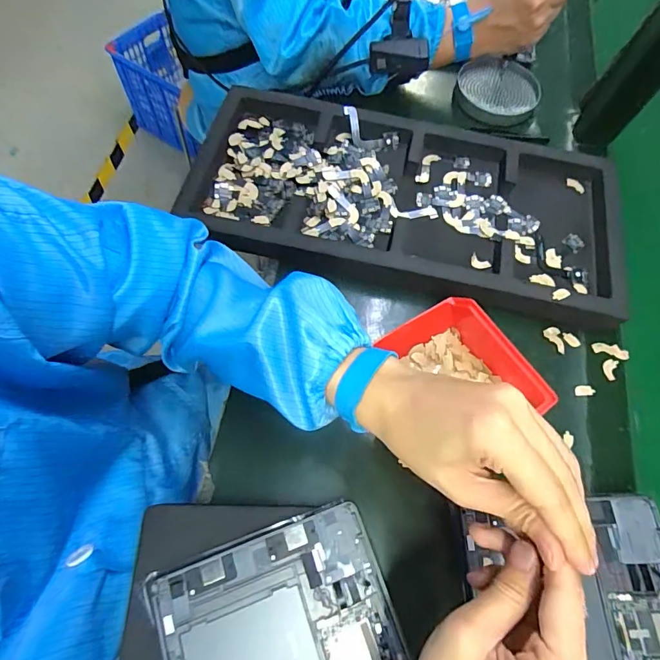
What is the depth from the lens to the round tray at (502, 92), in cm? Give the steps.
Edges: (453, 93), (541, 93)
Real size parallel to the image plane ≈ 12.6 cm
Apparent size = 541 − 453 = 88 px
Focal length ≈ 430 px
Distance = focal length × real size ÷ apparent size = 430 × 12.6 ÷ 88 = 61.6 cm
